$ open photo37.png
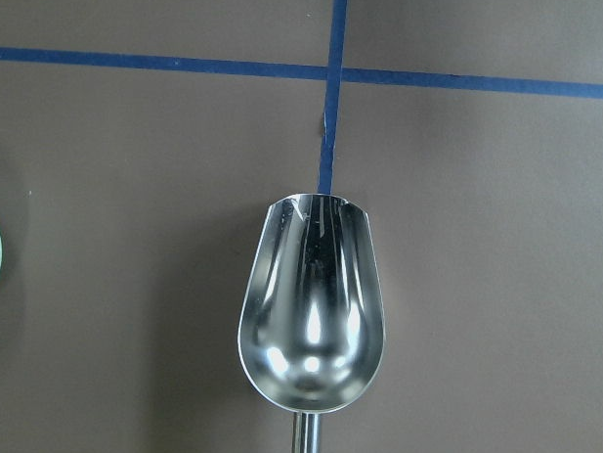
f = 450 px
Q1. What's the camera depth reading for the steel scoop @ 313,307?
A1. about 30.9 cm

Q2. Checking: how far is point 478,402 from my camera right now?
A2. about 33.6 cm

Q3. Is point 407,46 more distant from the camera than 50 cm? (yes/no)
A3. no

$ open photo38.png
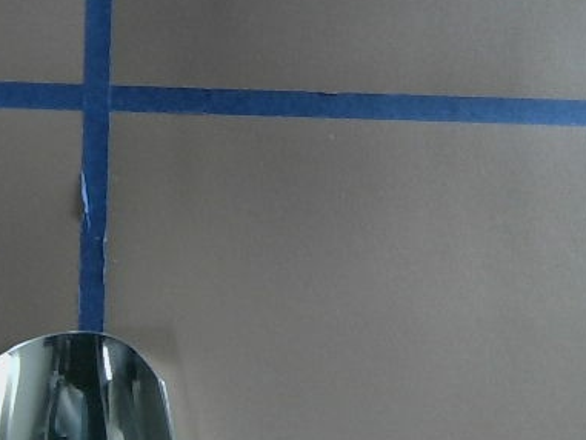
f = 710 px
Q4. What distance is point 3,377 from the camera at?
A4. about 25.8 cm

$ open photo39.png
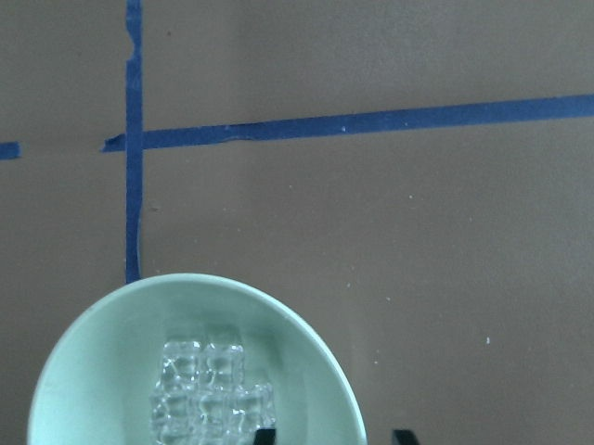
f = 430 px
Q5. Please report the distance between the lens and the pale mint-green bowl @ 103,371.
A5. about 19.0 cm

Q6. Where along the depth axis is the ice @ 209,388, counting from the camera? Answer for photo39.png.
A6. about 19.9 cm

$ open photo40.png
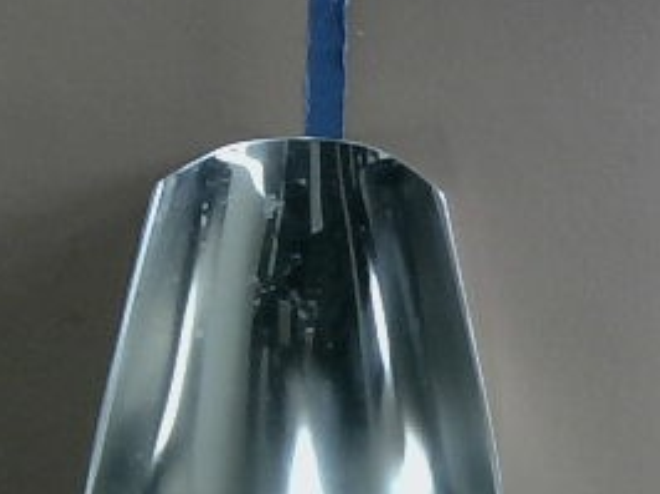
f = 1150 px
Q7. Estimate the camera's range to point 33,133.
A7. about 30.8 cm

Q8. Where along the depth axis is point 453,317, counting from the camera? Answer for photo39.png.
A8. about 20.1 cm

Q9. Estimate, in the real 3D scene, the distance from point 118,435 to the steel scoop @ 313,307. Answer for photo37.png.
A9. about 18.9 cm

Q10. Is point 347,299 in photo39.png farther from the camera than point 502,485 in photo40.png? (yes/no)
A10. no

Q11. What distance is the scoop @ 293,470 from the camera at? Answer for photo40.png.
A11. about 28.0 cm

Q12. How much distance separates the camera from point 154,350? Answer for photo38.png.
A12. about 27.6 cm

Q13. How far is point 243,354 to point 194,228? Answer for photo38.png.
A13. about 5.3 cm

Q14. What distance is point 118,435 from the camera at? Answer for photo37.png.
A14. about 35.1 cm

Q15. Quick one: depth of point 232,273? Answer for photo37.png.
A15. about 34.5 cm

